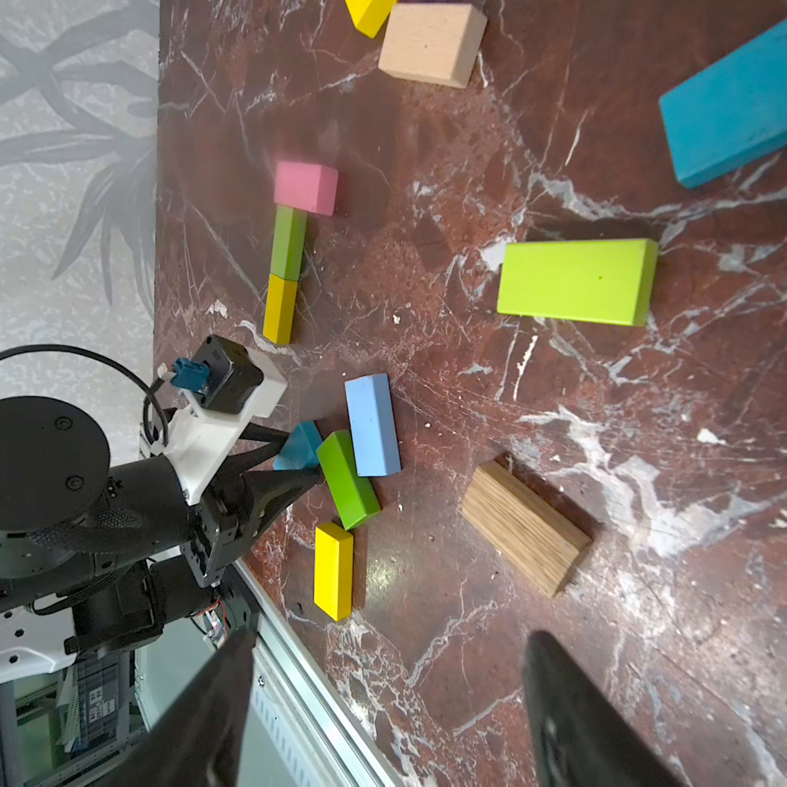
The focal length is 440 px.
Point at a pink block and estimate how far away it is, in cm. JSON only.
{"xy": [306, 184], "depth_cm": 31.4}
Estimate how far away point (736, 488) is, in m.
0.161
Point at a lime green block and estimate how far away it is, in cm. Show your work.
Pixel: (565, 280)
Endpoints: (501, 269), (651, 283)
Size in pixels = sqrt((651 - 501)^2 + (283 - 269)^2) = 151 px
Actual size: about 6.2 cm
Depth = focal length * actual size / size in pixels = 440 * 6.2 / 151 = 18.1 cm
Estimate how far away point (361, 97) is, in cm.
28.9
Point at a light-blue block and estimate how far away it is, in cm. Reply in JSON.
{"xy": [372, 424], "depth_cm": 28.3}
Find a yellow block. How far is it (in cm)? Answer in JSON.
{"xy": [332, 542], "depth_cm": 32.6}
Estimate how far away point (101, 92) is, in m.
0.560
